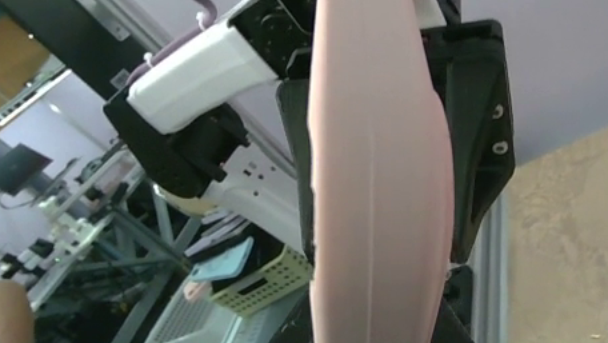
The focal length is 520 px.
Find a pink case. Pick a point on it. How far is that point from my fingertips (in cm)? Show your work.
Where the fingertips would meet: at (373, 315), depth ≈ 9.6 cm
Pink case: at (376, 122), depth ≈ 5.3 cm
Forward = object depth - fingertip depth = 5.3 - 9.6 = -4.3 cm
Right of the fingertips ≈ 0.0 cm
Down from the fingertips ≈ -3.4 cm
Distance = sqrt(forward^2 + right^2 + down^2) = sqrt((-4.3)^2 + 0.0^2 + (-3.4)^2) = 5.5 cm
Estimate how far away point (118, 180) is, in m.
3.557
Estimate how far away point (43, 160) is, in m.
3.305
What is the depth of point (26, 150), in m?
3.268
